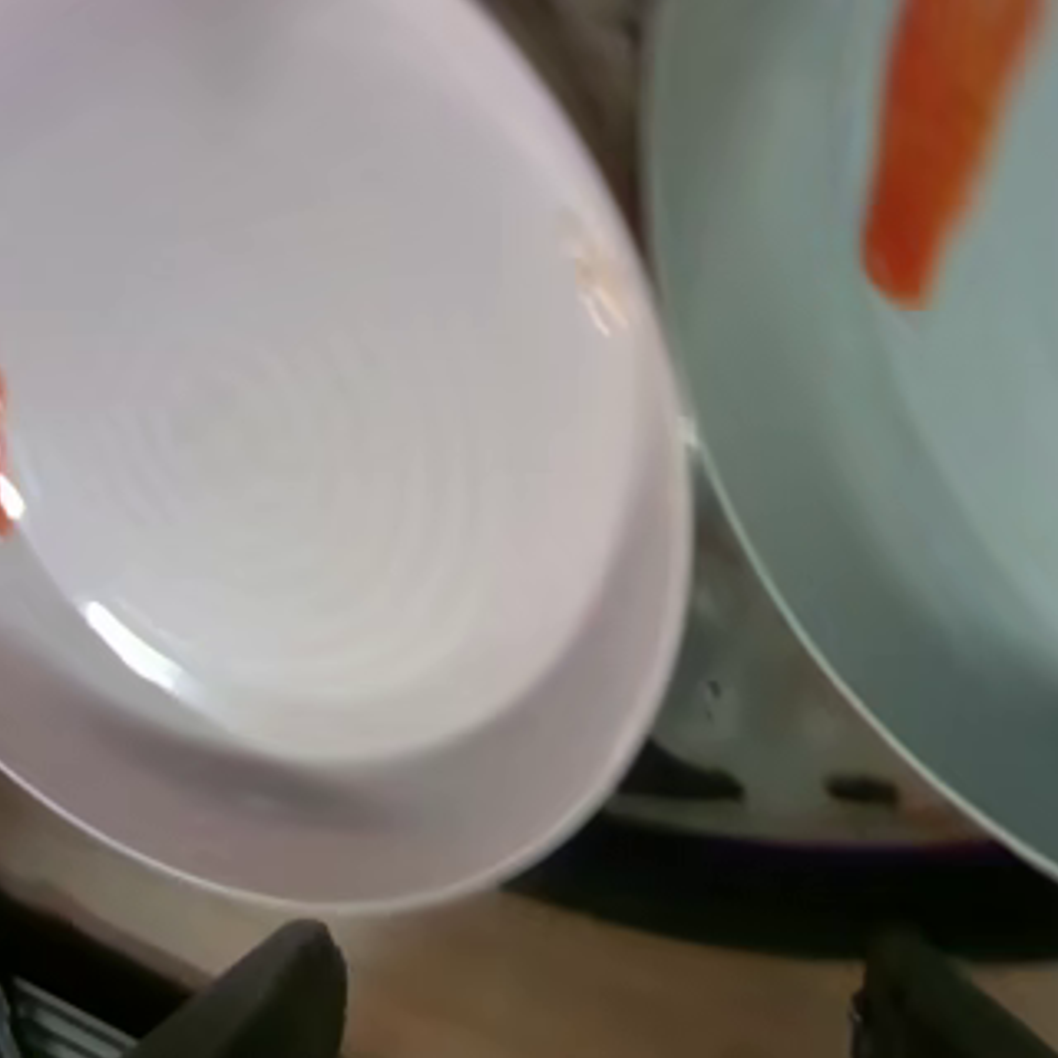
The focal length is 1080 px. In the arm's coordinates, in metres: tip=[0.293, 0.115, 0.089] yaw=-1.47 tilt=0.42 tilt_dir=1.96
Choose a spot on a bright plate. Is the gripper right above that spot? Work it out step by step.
Bright plate: pixel (305, 643)
Going straight down, the gripper lands at: (804, 577)
Error right in the picture ≈ -0.104 m
Error up in the picture ≈ -0.048 m
Picture right, in the arm's axes = (cos(yaw), sin(yaw)) = (cos(-1.47), sin(-1.47)) = (0.101, -0.995)
Picture up, in the arm's axes = (-sin(yaw), cos(yaw)) = (0.995, 0.101)
Move = error right × picture right + error up × picture up = -0.104 × (0.101, -0.995) + (-0.048) × (0.995, 0.101) = (-0.058, 0.099) m
New position = tip + move = (0.293, 0.115) + (-0.058, 0.099) = (0.235, 0.214) m
Distance to move = √((-0.058)² + 0.099²) = 0.115 m
Lined up (within 0.02 m)? 0.115 ≥ 0.02, so no
